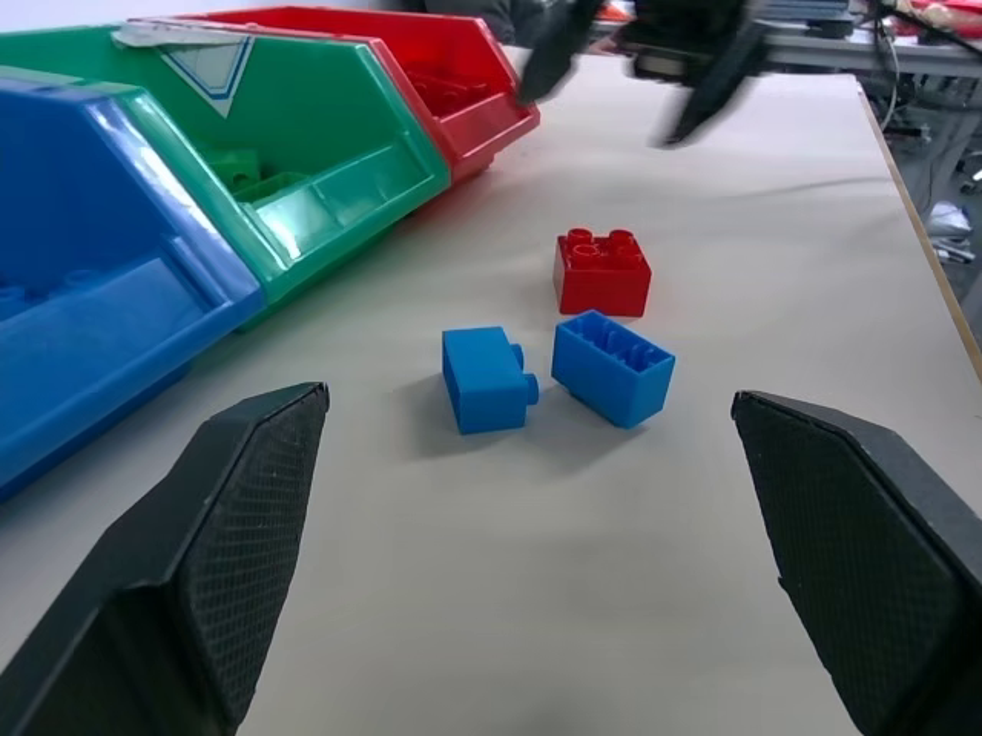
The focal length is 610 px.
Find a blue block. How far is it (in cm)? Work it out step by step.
Location: (605, 364)
Edges: (555, 338), (664, 401)
Size in pixels = sqrt((664 - 555)**2 + (401 - 338)**2) = 126 px
Actual size ~ 3.7 cm
Distance = focal length * actual size / size in pixels = 610 * 3.7 / 126 = 17.9 cm
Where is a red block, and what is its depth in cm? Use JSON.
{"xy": [602, 275], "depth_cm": 22.1}
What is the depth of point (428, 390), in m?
0.193
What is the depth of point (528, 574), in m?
0.137
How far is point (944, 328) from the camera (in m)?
0.228
